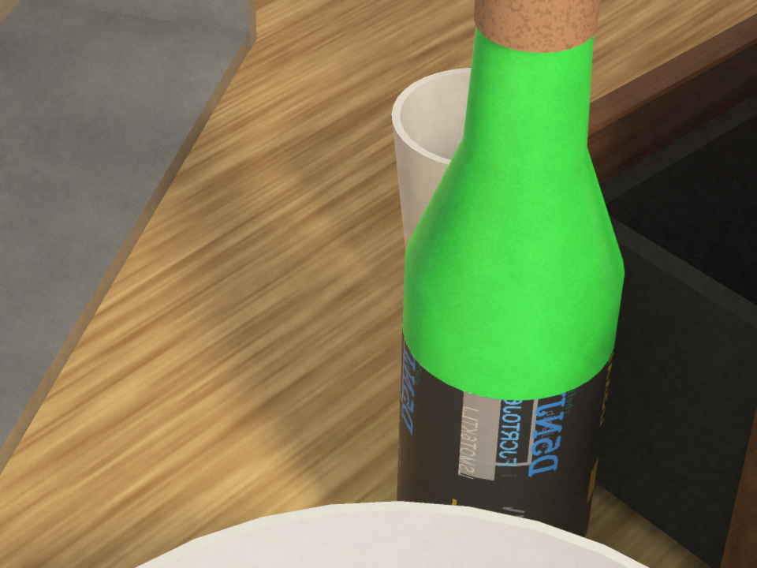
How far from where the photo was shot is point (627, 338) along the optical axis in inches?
20.09

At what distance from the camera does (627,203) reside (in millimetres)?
518

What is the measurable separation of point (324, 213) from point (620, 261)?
266 mm

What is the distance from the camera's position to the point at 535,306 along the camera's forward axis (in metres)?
0.418

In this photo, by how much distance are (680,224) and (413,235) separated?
0.463 ft

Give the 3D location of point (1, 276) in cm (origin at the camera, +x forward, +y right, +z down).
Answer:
(63.7, -14.8, -0.3)

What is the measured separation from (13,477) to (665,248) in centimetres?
23.9

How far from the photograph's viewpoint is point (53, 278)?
63.6 centimetres

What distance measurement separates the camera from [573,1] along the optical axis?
0.377m

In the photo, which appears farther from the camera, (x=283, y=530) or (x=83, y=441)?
(x=83, y=441)

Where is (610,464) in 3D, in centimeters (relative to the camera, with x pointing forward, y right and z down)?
(54.5, 7.8, 6.1)

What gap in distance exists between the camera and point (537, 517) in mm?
467

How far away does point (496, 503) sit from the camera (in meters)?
0.461

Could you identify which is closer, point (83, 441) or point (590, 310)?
point (590, 310)

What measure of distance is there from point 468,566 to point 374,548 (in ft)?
0.081

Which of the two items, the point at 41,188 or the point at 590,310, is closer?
the point at 590,310

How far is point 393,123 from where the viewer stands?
1.887 feet

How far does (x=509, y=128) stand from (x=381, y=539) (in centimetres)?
10.8

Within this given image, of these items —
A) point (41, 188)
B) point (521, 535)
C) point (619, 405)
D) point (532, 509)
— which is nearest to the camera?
point (521, 535)

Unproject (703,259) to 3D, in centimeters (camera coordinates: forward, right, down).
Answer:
(57.6, 11.5, -0.9)

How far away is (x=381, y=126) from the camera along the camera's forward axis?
2.421ft

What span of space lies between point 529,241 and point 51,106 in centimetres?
37.4

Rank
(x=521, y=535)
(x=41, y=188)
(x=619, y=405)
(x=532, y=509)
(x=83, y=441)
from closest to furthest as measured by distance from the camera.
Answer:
(x=521, y=535) < (x=532, y=509) < (x=619, y=405) < (x=83, y=441) < (x=41, y=188)
